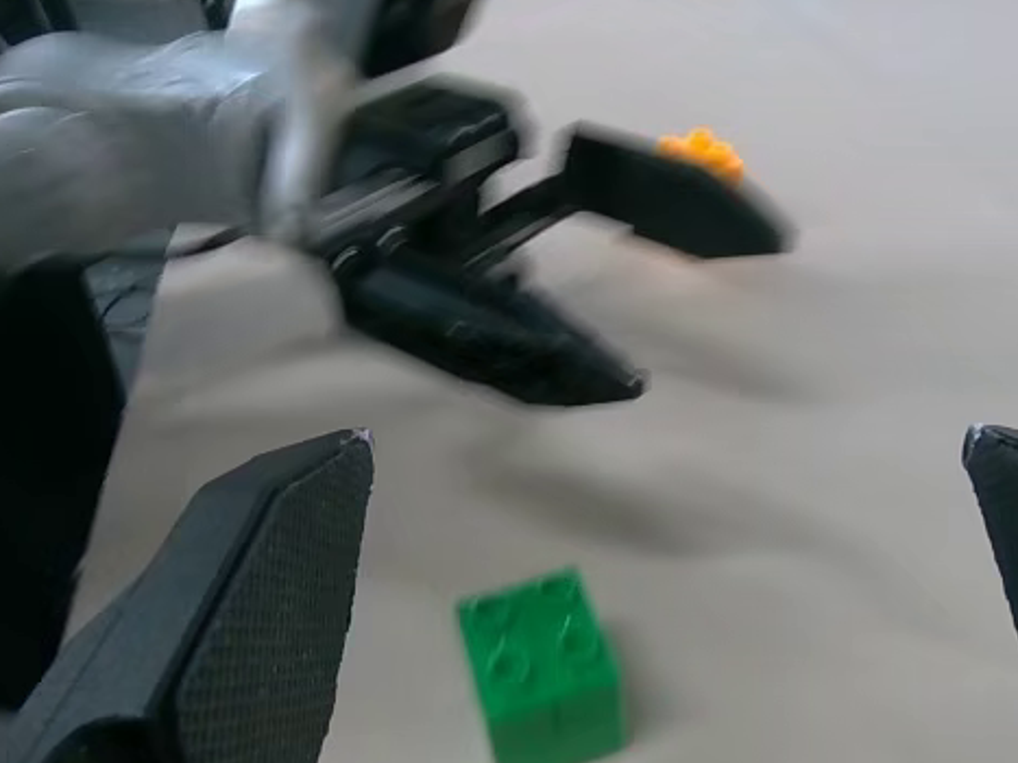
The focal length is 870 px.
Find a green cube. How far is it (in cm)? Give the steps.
Pixel: (539, 650)
Endpoints: (478, 696), (612, 657)
Span in the image = sqrt((612 - 478)**2 + (696 - 657)**2) = 140 px
Actual span ~ 2.9 cm
Depth = focal length * actual span / span in the image = 870 * 2.9 / 140 = 18.0 cm
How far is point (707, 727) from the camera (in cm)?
20.7
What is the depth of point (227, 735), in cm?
6.3
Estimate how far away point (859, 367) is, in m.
0.299
